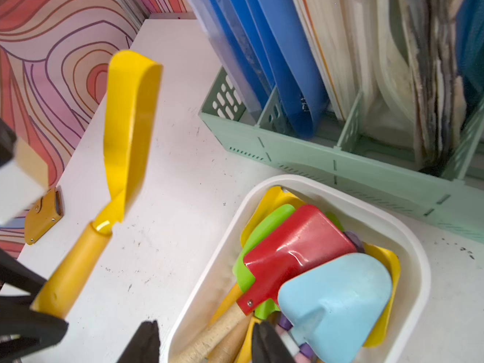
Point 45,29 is 13.3 cm above the work surface.
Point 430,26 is 16.3 cm above the work surface.
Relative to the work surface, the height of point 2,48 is 17.4 cm.
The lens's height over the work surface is 30.7 cm.
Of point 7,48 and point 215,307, point 215,307 is lower.
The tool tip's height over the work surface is 21.1 cm.
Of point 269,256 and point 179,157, point 179,157 is lower.
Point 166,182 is 0.0 cm above the work surface.
